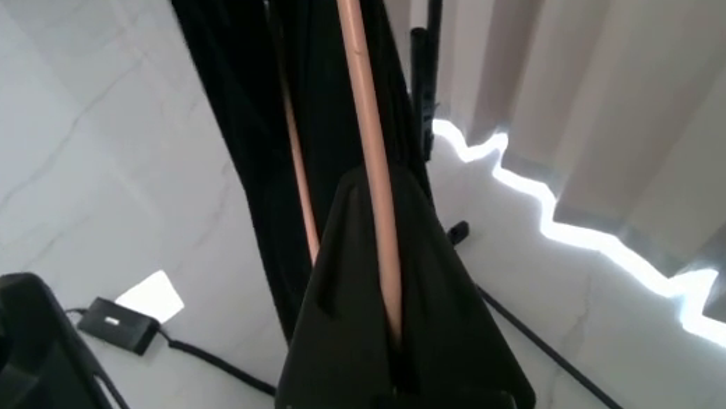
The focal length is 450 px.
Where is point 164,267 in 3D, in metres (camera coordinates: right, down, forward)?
(-0.570, 0.179, 1.267)

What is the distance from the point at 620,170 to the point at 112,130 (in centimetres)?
159.1

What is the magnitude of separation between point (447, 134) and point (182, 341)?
0.955 meters

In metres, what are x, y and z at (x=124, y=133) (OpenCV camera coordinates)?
(-0.859, -0.256, 1.571)

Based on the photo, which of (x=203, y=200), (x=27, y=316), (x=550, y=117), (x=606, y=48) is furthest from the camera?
(x=203, y=200)

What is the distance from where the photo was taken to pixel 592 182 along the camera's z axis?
41.84 inches

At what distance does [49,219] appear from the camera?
1388 millimetres

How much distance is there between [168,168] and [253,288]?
1.823 feet

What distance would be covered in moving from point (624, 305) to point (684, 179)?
0.355 m

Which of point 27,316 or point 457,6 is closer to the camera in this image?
point 27,316

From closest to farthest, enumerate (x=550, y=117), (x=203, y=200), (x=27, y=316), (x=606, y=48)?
(x=27, y=316), (x=606, y=48), (x=550, y=117), (x=203, y=200)

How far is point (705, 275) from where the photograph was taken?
3.293 feet

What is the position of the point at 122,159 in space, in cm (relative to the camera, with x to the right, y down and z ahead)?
(-83.1, -15.4, 150.5)

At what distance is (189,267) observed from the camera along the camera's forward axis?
49.67 inches

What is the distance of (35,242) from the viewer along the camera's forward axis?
1.348 metres

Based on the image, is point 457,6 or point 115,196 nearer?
point 457,6

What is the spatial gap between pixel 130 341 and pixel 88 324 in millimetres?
133

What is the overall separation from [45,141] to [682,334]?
2030 millimetres

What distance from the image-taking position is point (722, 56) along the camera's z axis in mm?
737

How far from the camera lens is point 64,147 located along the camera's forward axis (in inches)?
61.42

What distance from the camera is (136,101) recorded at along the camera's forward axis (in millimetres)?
1657

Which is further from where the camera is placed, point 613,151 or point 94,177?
point 94,177

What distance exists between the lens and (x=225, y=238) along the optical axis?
1310mm
